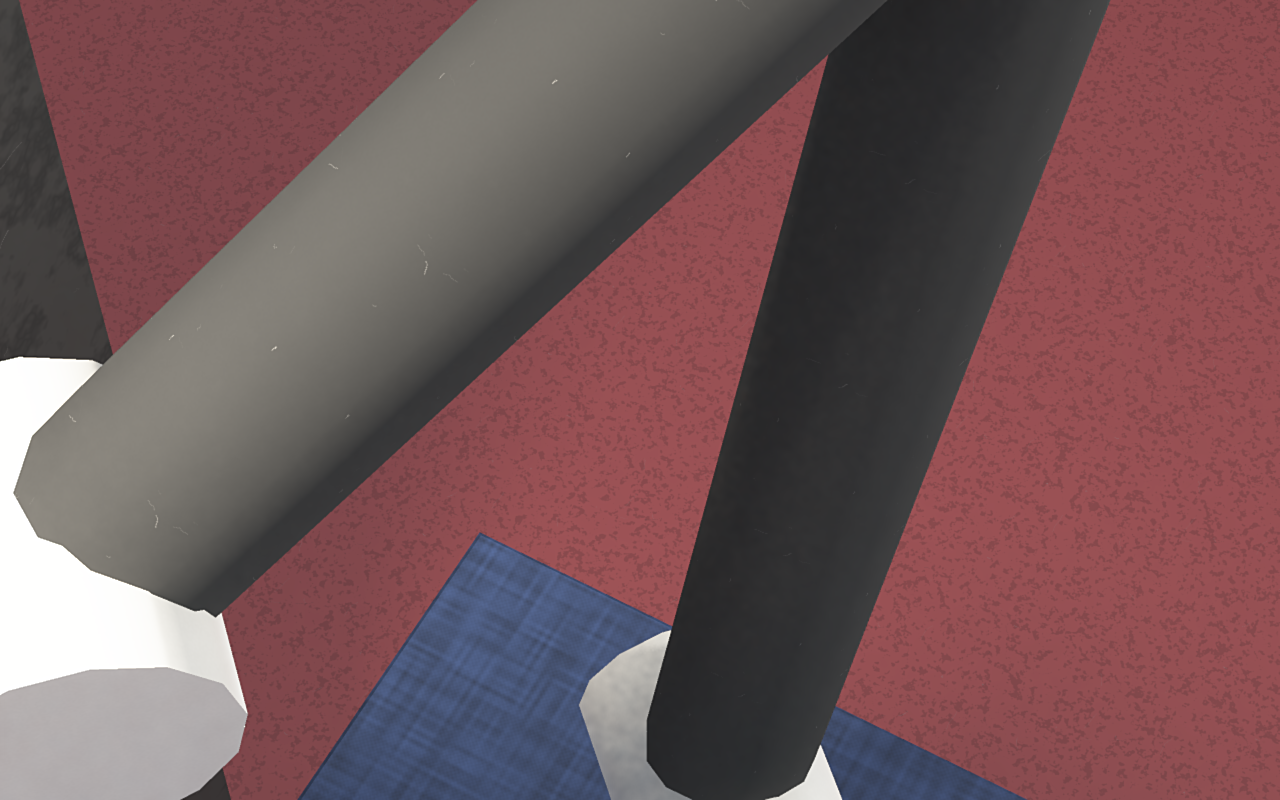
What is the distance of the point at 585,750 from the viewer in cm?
106.5

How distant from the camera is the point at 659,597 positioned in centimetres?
215.2

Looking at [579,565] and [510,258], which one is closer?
[510,258]

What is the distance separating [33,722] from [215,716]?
0.041 metres

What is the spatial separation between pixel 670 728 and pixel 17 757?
0.322m

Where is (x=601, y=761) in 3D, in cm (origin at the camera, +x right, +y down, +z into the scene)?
(-1.3, 12.4, 90.0)

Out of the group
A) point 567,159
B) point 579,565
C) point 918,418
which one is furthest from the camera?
point 579,565

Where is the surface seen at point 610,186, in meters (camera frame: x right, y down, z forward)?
(-0.006, -0.043, 0.524)

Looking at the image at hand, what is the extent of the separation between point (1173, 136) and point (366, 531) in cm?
84.4

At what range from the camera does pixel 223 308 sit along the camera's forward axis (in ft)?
1.776

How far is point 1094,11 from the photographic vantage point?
57.1cm

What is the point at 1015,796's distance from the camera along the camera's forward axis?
41.59 inches

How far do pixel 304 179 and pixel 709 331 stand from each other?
1.763 metres

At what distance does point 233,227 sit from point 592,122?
73.93 inches

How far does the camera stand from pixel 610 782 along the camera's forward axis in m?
0.894

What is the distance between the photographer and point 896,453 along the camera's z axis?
69.6cm

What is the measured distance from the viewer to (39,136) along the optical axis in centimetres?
105.7

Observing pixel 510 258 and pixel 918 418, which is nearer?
pixel 510 258

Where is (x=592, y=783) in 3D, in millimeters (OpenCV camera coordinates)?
(-19, 155, 1057)

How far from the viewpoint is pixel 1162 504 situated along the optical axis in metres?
2.209

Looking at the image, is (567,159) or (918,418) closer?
(567,159)

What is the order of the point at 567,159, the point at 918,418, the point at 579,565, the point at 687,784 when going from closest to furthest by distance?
the point at 567,159 → the point at 918,418 → the point at 687,784 → the point at 579,565

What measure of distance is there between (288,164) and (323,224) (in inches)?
74.46
